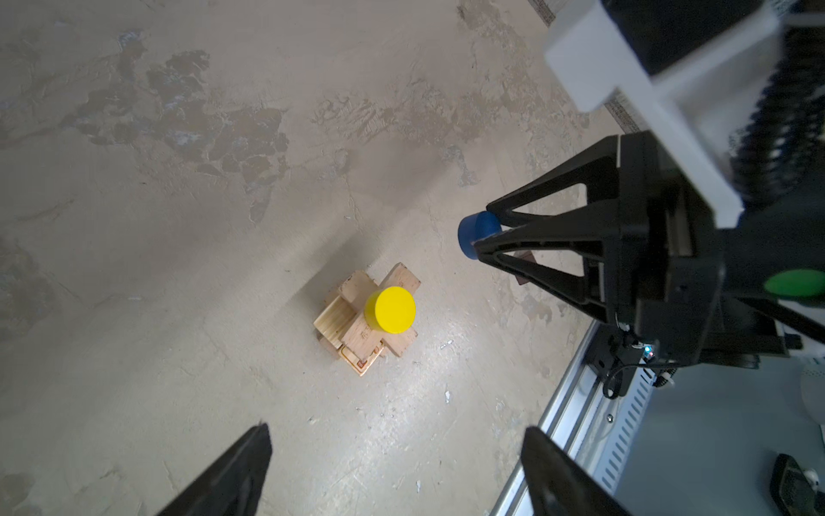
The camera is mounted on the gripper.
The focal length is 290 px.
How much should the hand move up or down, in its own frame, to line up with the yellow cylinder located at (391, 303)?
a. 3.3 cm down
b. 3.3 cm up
a
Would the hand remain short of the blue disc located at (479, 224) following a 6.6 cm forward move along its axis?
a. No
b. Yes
b
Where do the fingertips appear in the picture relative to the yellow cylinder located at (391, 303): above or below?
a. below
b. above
a
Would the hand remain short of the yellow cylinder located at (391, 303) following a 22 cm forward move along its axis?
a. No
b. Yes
a
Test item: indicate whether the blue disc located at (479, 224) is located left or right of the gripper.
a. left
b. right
b
